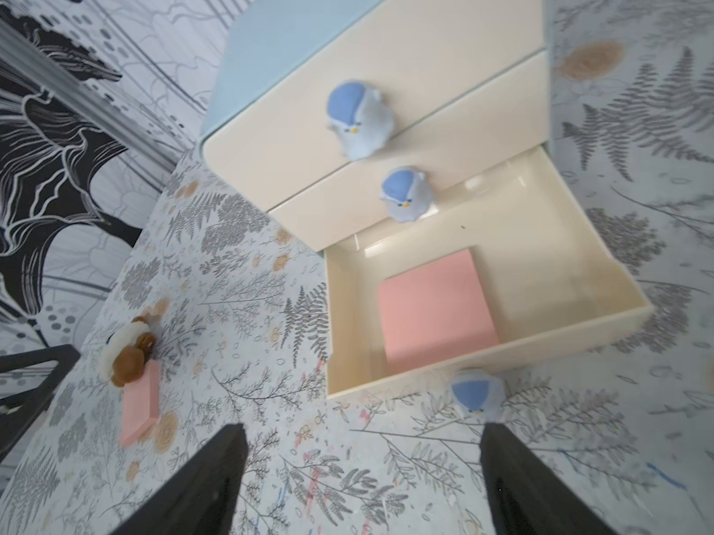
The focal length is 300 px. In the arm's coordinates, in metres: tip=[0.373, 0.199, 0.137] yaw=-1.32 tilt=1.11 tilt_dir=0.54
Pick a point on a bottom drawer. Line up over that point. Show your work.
Bottom drawer: pixel (565, 299)
Going straight down, the gripper lands at: (462, 459)
Error right in the picture ~ 0.079 m
Error up in the picture ~ 0.080 m
Picture right, in the arm's axes = (cos(yaw), sin(yaw)) = (cos(-1.32), sin(-1.32)) = (0.248, -0.969)
Picture up, in the arm's axes = (-sin(yaw), cos(yaw)) = (0.969, 0.248)
Move = error right * picture right + error up * picture up = 0.079 * (0.248, -0.969) + 0.080 * (0.969, 0.248) = (0.097, -0.057) m
Target = tip + move = (0.373, 0.199) + (0.097, -0.057) = (0.470, 0.142) m
Distance to move = sqrt(0.097**2 + (-0.057)**2) = 0.113 m
Lined up before the move (within 0.02 m)? 0.113 >= 0.02, so no
